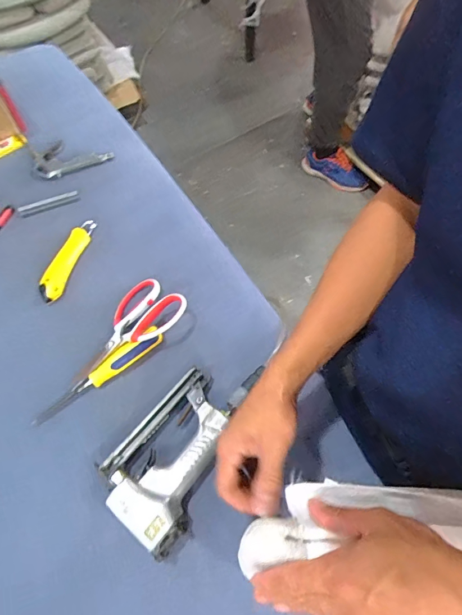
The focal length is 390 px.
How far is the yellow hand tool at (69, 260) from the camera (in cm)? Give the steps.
Opposite edges: (91, 220), (47, 303)
True size parallel to the image plane: about 15.1 cm
Apparent size = sqrt((91 - 47)^2 + (303 - 220)^2) = 94 px
Distance from the camera = focal length * true size / apparent size = 390 * 15.1 / 94 = 62.6 cm
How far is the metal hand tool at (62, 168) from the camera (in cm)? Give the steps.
Opposite edges: (33, 164), (113, 153)
True size parallel to the image plane: about 15.0 cm
Apparent size = sqrt((113 - 33)^2 + (164 - 153)^2) = 81 px
Distance from the camera = focal length * true size / apparent size = 390 * 15.0 / 81 = 72.2 cm
